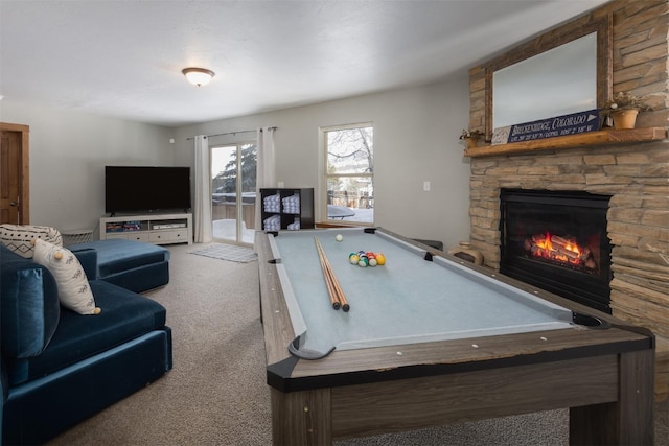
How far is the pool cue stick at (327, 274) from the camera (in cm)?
147.1
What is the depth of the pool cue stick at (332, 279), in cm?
153.3
